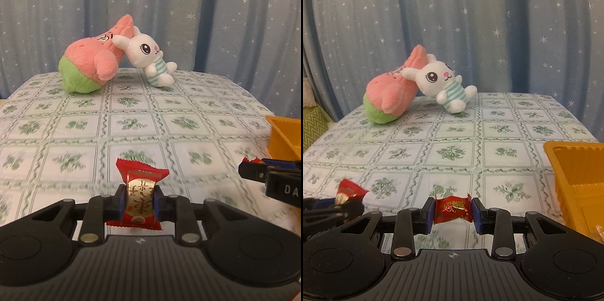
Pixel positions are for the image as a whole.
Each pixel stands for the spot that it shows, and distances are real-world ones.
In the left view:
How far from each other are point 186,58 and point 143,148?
511mm

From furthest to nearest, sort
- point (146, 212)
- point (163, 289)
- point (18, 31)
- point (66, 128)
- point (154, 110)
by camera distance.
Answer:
point (18, 31) → point (154, 110) → point (66, 128) → point (146, 212) → point (163, 289)

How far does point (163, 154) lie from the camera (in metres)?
0.270

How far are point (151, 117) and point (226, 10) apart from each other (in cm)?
63.2

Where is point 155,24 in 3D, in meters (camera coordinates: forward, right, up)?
(0.587, 0.031, 0.527)

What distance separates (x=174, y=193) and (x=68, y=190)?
0.454ft

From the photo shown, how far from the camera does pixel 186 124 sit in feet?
1.099

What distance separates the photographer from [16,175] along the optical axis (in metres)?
0.201

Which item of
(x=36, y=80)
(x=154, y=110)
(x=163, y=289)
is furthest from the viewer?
(x=36, y=80)

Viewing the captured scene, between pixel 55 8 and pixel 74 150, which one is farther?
pixel 55 8

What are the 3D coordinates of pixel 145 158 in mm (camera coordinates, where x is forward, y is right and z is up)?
(261, -7, -11)

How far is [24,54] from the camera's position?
0.642 meters

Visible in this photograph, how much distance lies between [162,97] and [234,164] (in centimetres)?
23.9

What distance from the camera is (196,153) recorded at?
0.280 m

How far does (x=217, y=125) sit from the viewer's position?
1.138 ft

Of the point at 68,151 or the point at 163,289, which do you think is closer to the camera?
the point at 163,289

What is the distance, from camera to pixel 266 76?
66.7 cm

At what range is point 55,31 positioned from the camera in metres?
0.571

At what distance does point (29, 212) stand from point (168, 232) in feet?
0.561

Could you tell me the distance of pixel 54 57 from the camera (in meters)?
0.662

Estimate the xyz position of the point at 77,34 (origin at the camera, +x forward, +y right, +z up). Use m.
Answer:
(0.612, -0.329, 0.536)

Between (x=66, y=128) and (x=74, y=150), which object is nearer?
(x=74, y=150)

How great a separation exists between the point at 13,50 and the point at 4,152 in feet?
2.861
